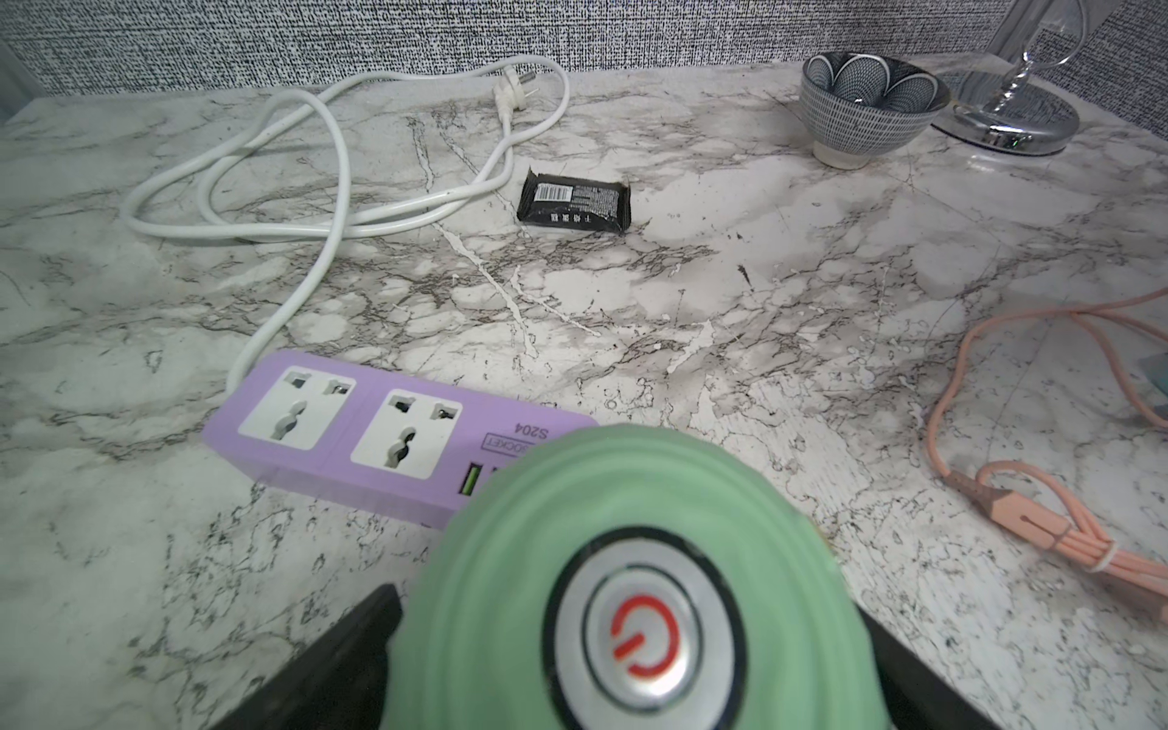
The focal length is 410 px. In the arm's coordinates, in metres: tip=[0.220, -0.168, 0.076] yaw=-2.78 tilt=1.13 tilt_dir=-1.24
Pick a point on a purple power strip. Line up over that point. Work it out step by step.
Purple power strip: at (354, 429)
Where the gripper would land: (597, 602)
Error right in the picture ≈ -0.093 m
Error up in the picture ≈ 0.063 m
Picture right, in the arm's axes = (cos(yaw), sin(yaw)) = (cos(-2.78), sin(-2.78)) = (-0.935, -0.354)
Picture up, in the arm's axes = (-sin(yaw), cos(yaw)) = (0.354, -0.935)
Move = error right × picture right + error up × picture up = -0.093 × (-0.935, -0.354) + 0.063 × (0.354, -0.935) = (0.109, -0.026) m
New position = tip + move = (0.220, -0.168) + (0.109, -0.026) = (0.329, -0.194) m
Length of the move = √(0.109² + (-0.026)²) = 0.112 m
Already lined up (within 0.02 m)? 0.112 ≥ 0.02, so no
